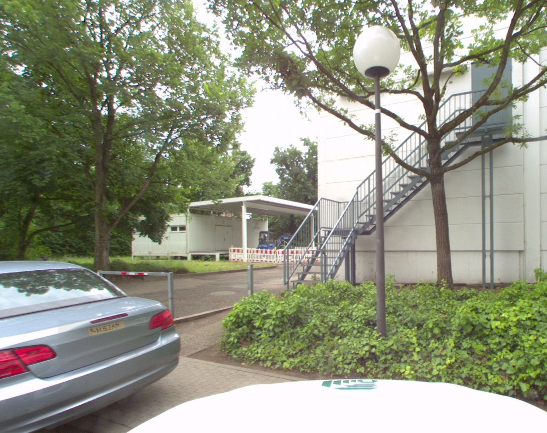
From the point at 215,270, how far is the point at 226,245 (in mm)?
13692

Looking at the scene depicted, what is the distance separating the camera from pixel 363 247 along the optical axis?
1075 cm

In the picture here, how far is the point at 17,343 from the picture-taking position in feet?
8.62

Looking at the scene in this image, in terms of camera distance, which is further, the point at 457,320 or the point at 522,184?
the point at 522,184

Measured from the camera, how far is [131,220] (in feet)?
52.6

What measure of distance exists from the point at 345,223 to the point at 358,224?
46 cm

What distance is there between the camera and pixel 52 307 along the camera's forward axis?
343 centimetres

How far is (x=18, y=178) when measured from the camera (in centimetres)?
1348

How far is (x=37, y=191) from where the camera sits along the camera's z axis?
44.2 feet

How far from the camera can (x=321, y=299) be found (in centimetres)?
561

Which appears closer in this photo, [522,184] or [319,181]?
[522,184]

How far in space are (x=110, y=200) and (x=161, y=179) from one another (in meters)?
2.79

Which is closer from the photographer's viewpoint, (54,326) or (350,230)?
(54,326)

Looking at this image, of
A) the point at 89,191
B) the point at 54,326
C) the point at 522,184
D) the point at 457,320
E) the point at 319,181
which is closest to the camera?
the point at 54,326

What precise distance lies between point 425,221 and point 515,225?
8.00 ft

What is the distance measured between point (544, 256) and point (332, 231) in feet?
19.3

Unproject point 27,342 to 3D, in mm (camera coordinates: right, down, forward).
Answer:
(-1614, 853, 2661)

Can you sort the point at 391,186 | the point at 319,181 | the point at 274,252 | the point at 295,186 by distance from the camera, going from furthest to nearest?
the point at 295,186 → the point at 274,252 → the point at 319,181 → the point at 391,186

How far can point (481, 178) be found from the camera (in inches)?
346

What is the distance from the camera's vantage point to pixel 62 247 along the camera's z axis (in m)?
36.2

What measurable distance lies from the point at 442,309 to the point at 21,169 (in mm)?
14121

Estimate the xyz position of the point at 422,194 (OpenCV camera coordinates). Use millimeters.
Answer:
(4495, -677, 9715)

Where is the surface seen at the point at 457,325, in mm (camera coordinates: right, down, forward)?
(2041, 1181, 3391)
